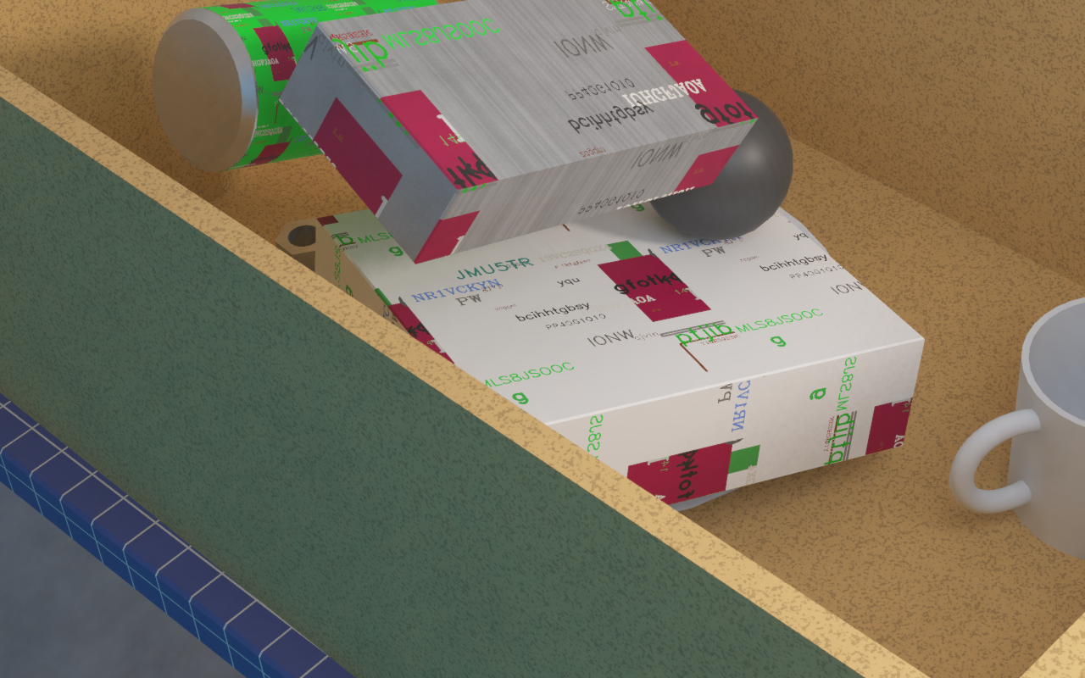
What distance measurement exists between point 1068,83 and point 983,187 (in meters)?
0.090

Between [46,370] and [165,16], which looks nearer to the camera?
[46,370]

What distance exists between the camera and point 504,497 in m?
0.710

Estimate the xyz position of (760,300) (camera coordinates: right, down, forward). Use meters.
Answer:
(0.092, -0.016, 0.919)

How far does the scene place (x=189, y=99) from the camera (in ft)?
2.876

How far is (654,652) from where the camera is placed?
69.2 centimetres

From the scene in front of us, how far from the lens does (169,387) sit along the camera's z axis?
0.875 meters

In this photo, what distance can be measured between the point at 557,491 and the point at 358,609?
0.653 ft

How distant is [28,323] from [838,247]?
39.1 cm

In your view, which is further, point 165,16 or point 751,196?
point 165,16

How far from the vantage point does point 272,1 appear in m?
0.891

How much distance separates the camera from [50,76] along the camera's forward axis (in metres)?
1.013

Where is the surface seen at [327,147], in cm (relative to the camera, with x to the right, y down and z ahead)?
(-7.9, -7.0, 80.1)

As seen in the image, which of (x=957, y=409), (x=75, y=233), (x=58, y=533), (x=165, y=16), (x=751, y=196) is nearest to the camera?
(x=75, y=233)

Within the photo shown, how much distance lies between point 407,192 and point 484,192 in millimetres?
28

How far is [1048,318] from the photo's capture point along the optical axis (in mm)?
912

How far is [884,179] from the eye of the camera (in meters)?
1.099

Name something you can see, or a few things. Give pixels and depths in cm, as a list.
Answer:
- box (511, 115): 80.8 cm
